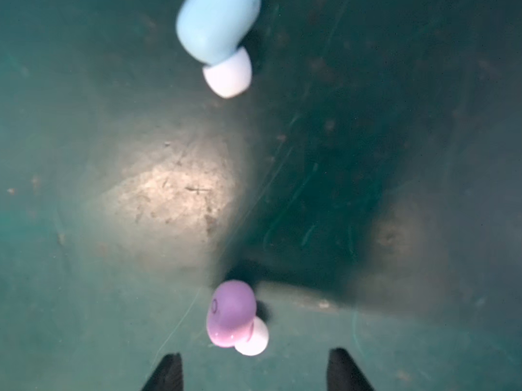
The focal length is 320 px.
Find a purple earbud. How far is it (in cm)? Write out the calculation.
Pixel: (237, 328)
Edge pixels: (207, 331), (255, 312)
Size in the image = √((255 − 207)² + (331 − 312)²) = 52 px
True size ≈ 1.7 cm
Distance from the camera = focal length × true size / size in the image = 320 × 1.7 / 52 = 10.5 cm
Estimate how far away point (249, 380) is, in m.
0.130
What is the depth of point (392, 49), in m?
0.081
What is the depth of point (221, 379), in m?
0.133
